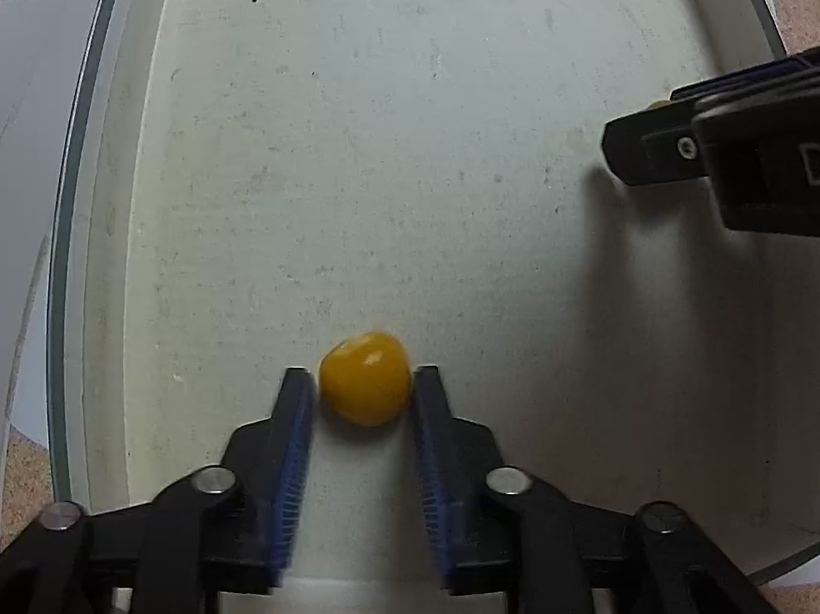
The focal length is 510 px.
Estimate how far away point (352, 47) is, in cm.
15.0
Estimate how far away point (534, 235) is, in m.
0.136
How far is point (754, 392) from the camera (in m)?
0.123
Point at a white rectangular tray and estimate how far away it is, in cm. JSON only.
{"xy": [383, 10], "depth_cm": 15.3}
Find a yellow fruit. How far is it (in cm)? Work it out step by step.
Location: (365, 374)
Opposite edges: (365, 334), (365, 426)
Size in pixels = 426 - 334 = 92 px
Actual size ≈ 2.3 cm
Distance from the camera = focal length · actual size / size in pixels = 510 · 2.3 / 92 = 12.8 cm
